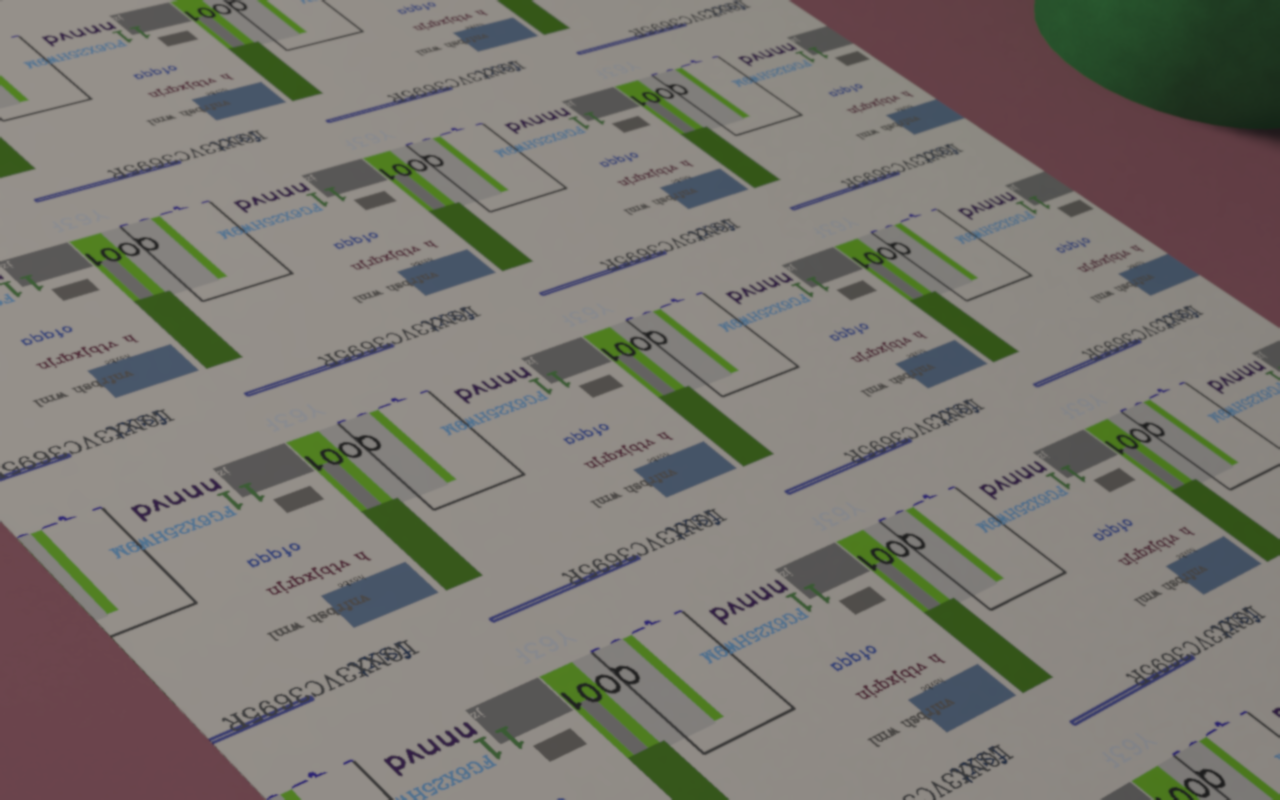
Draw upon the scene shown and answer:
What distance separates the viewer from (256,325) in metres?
0.409

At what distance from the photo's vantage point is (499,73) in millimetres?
483

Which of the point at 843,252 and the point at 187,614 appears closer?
the point at 187,614

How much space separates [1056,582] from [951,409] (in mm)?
41

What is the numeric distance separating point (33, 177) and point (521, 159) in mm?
81

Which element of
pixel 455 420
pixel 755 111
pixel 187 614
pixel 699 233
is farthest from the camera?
pixel 755 111

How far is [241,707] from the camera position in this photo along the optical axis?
0.343m

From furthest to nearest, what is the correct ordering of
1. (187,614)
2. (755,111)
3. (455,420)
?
(755,111) → (455,420) → (187,614)

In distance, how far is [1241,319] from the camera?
0.462 m

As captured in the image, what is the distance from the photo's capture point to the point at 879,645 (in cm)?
37.6

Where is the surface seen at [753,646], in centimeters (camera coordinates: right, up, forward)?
(1.5, -3.3, 37.1)

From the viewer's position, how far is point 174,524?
0.369 meters

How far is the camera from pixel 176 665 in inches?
13.66

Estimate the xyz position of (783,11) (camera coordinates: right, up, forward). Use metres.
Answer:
(0.027, 0.074, 0.522)

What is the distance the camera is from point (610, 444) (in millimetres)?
401

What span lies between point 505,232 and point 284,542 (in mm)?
89

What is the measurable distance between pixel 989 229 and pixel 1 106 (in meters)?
0.166

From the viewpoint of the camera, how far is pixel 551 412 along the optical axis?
1.329 feet

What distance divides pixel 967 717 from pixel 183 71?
0.183m

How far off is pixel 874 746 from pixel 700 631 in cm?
2.9

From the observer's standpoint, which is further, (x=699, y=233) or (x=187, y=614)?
(x=699, y=233)

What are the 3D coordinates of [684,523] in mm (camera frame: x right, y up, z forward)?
(6, -17, 389)
